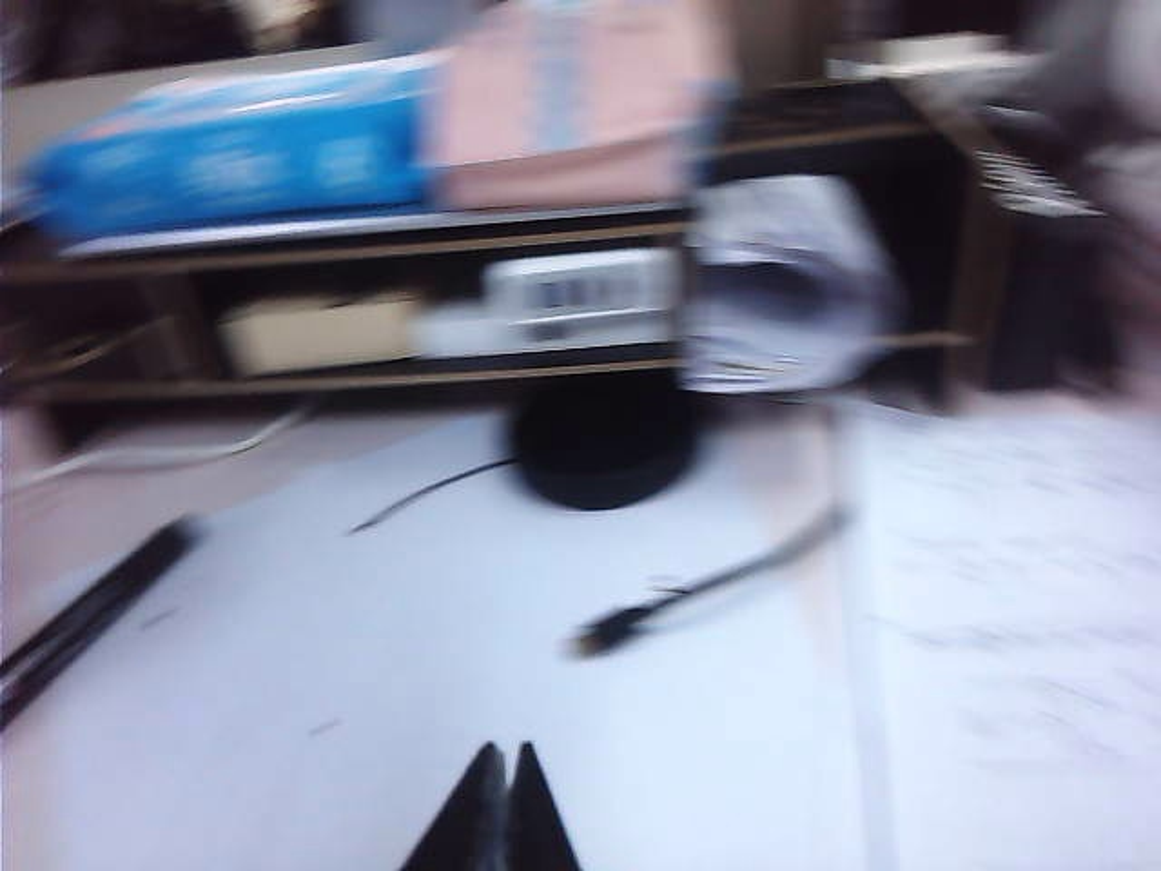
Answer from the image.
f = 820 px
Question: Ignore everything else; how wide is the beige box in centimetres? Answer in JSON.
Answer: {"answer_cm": 3.4}

